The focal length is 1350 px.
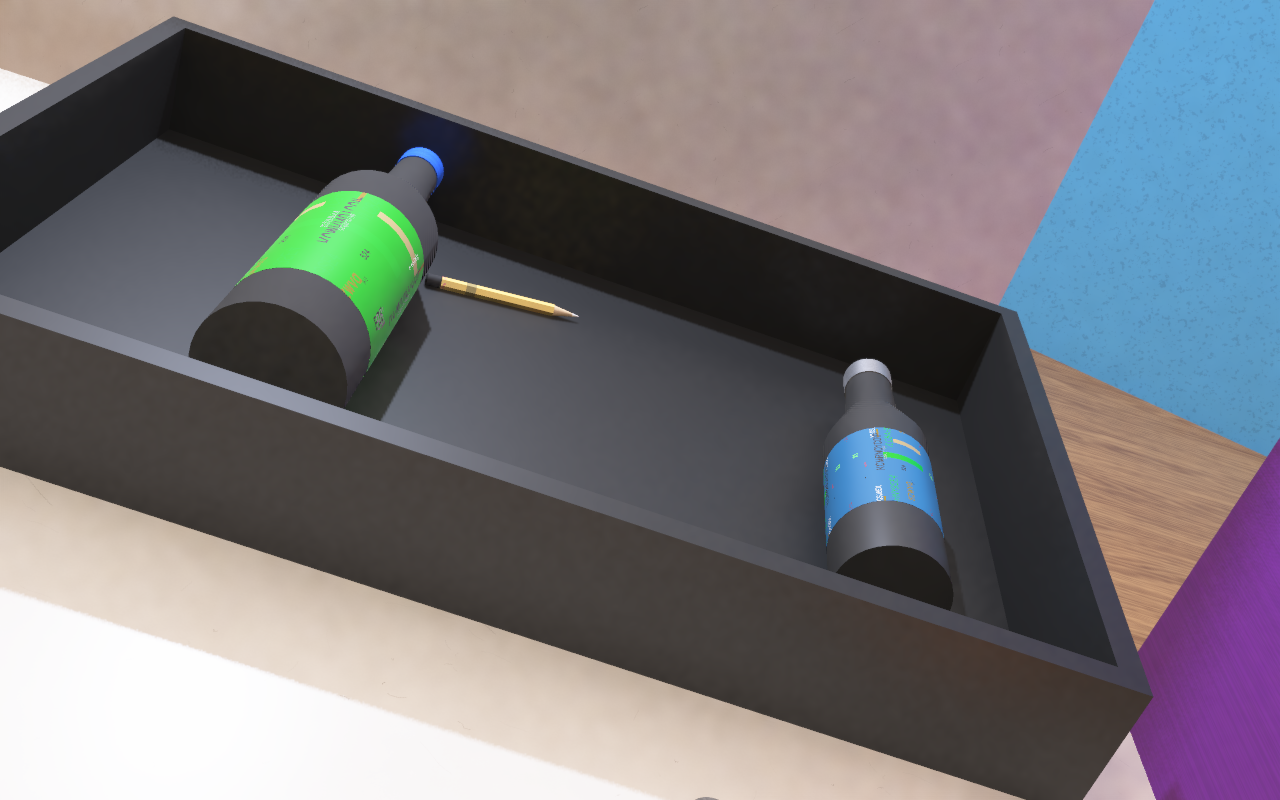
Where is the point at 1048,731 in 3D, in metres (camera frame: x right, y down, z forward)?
(0.180, 0.146, 0.596)

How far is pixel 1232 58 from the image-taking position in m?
2.52

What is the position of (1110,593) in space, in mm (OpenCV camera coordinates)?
(224, 92, 644)

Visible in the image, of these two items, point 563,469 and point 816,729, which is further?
point 563,469

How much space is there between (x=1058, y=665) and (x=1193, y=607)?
0.55 m

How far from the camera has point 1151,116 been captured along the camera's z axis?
2.60 m

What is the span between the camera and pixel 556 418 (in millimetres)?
759

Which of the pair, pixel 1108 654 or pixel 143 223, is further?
pixel 143 223

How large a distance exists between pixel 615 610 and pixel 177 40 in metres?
0.52

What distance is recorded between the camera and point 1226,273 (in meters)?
2.66

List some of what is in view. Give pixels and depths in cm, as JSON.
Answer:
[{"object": "pencil", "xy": [495, 295], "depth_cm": 85.0}]

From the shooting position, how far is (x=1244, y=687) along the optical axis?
96.7 centimetres

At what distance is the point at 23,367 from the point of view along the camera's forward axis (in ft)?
1.83

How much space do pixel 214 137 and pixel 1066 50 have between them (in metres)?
0.61

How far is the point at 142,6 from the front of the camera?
3.331 ft

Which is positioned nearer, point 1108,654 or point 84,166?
point 1108,654

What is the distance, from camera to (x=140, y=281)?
0.74 m

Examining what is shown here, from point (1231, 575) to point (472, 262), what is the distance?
0.62 metres
